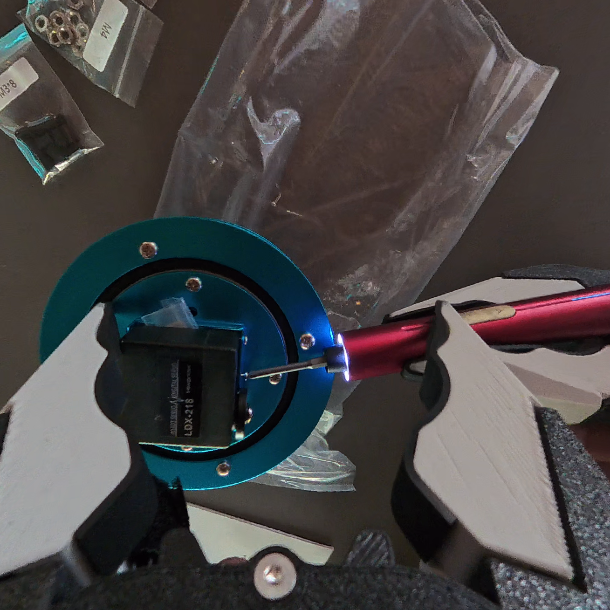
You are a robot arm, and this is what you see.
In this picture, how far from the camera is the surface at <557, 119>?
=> 221mm.
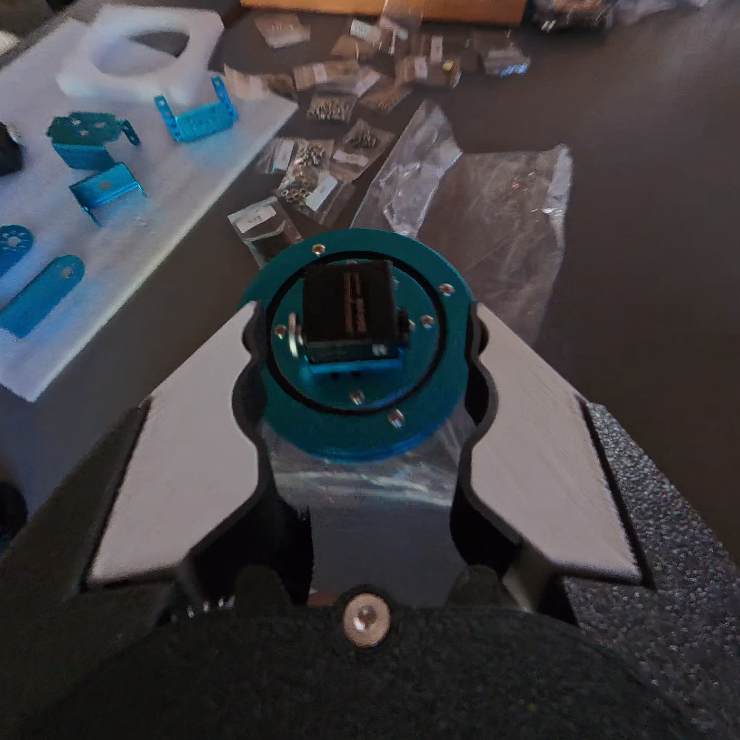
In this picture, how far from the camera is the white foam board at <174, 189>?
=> 331mm.
